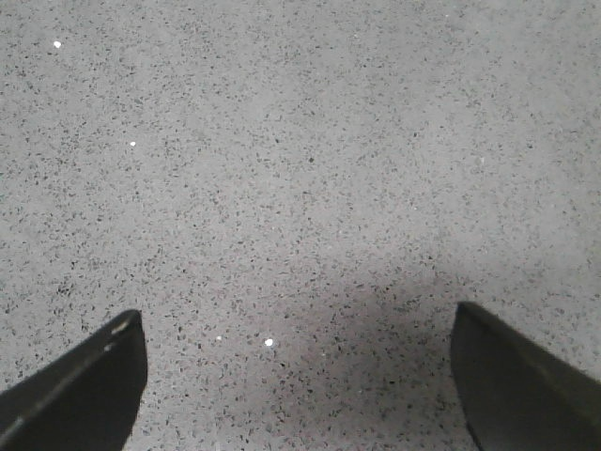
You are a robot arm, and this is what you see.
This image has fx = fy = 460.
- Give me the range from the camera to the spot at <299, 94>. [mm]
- around 327 millimetres
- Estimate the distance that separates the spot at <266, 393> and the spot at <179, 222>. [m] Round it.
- around 0.11 metres
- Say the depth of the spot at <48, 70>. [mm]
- around 329 millimetres
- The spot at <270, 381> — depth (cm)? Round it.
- around 25 centimetres
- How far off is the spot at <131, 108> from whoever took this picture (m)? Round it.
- around 0.32 metres
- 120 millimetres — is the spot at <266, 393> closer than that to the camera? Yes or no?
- no
